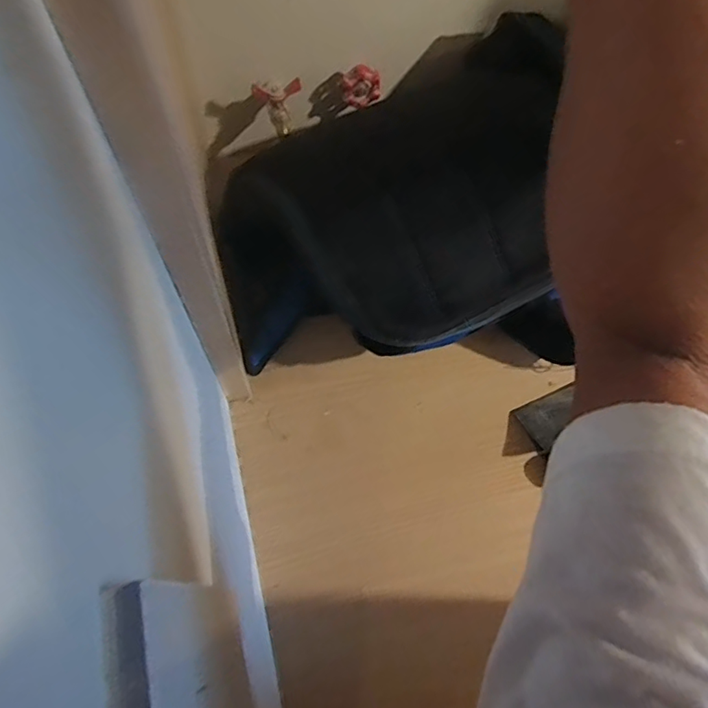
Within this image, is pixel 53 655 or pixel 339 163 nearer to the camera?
pixel 53 655

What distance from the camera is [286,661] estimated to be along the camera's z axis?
1.332 feet

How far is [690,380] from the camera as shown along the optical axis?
18.4 centimetres

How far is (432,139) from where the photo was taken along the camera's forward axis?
21.74 inches

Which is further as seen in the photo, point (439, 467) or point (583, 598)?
point (439, 467)

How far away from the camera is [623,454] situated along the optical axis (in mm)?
175

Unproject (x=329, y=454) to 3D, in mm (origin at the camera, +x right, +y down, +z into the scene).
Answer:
(-24, 98, 500)

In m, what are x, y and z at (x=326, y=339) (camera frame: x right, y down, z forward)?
(-0.029, -0.016, 0.545)

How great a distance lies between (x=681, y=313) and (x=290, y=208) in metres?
0.288

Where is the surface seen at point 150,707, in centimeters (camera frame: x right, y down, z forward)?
(-4.2, 7.2, 10.5)

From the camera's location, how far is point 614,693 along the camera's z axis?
14.4 centimetres

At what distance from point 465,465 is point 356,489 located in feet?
0.362

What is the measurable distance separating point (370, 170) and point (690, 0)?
44.2 cm

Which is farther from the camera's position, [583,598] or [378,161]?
[378,161]

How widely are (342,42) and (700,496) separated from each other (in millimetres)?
587

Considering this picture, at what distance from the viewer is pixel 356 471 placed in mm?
497

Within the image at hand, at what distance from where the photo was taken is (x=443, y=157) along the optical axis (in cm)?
55.6

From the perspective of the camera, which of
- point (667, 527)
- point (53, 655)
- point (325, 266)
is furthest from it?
point (325, 266)

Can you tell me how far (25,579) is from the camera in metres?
0.085

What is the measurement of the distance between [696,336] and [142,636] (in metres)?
0.195

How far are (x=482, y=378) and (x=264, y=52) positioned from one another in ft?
1.398

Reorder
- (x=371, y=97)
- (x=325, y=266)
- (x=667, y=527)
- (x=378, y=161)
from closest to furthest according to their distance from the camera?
1. (x=667, y=527)
2. (x=325, y=266)
3. (x=378, y=161)
4. (x=371, y=97)

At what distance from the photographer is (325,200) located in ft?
1.736
